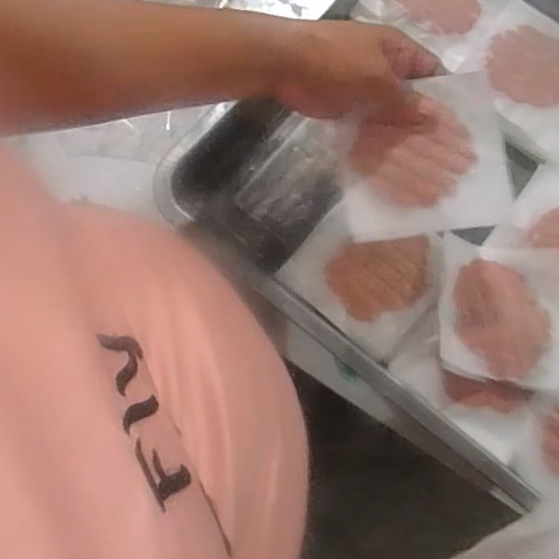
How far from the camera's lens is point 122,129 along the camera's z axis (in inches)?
21.47

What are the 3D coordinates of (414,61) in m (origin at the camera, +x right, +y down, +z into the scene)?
(0.095, -0.153, 0.398)

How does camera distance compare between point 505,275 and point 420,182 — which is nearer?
point 420,182

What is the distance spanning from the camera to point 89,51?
13.27 inches

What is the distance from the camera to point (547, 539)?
10.80 inches

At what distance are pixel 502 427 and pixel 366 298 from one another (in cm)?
14.3

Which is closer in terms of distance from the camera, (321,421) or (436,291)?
(436,291)

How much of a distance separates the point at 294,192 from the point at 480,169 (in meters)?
0.170

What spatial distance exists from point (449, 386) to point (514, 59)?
0.295 metres

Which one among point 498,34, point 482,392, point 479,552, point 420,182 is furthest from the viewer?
point 498,34

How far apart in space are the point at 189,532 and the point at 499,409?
0.326 m

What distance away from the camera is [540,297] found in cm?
46.0

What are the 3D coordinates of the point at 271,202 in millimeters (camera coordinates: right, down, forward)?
(-7, -67, 509)

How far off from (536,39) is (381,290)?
0.280 m

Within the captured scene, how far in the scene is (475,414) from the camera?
0.440 meters

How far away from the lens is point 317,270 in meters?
0.477

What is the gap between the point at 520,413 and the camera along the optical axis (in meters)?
0.440

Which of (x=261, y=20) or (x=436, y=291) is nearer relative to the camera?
(x=261, y=20)

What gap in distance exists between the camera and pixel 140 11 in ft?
1.106

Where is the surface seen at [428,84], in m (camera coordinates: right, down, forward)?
(0.107, -0.139, 0.404)

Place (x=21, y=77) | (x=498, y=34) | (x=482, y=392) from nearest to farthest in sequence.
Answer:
(x=21, y=77), (x=482, y=392), (x=498, y=34)

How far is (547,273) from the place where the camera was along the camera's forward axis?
1.511ft

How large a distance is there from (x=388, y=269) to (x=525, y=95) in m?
0.201
